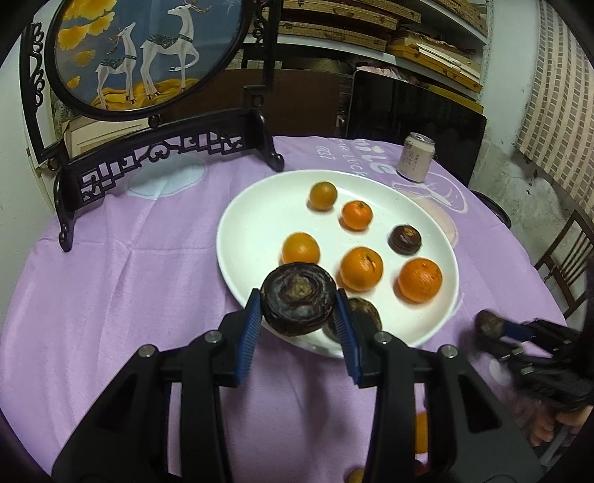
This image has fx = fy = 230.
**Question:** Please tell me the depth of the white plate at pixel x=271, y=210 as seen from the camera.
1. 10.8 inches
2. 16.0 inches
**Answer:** 1

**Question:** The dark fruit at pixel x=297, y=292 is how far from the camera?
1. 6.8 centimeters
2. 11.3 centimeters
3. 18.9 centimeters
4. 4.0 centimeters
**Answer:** 2

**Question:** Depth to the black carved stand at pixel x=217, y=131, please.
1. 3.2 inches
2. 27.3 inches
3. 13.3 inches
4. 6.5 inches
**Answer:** 3

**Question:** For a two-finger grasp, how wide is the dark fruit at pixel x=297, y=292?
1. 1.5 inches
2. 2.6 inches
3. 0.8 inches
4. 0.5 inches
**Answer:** 1

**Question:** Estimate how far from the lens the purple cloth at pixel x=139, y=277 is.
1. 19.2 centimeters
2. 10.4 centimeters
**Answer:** 1

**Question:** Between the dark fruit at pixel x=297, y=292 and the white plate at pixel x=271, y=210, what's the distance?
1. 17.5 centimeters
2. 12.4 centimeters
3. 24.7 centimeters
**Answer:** 1

